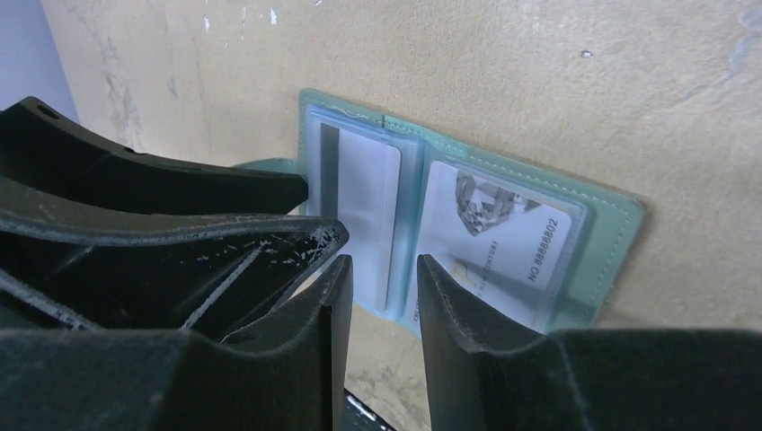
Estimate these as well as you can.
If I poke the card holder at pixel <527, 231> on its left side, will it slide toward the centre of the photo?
no
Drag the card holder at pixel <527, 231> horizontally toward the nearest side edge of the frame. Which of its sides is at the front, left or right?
right
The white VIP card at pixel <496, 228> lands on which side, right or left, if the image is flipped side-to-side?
left
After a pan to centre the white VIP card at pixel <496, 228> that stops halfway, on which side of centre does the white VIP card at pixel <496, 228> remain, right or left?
right
